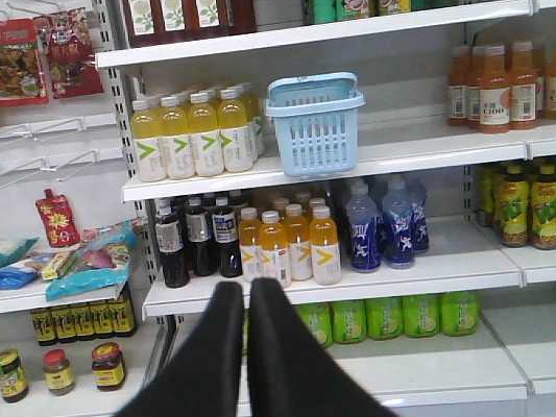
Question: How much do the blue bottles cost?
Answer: Can't tell from the photo.

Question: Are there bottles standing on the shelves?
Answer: Yes, there are.

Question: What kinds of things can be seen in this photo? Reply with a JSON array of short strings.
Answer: ["white shelves", "light blue basket", "yellow bottles", "dark bottles", "orange bottles", "blue bottles", "green cans", "small jars", "colourful bags", "red packages"]

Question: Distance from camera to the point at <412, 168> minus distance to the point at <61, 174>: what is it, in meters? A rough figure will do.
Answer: -0.3m

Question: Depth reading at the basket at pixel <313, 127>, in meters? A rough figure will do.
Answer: 1.0m

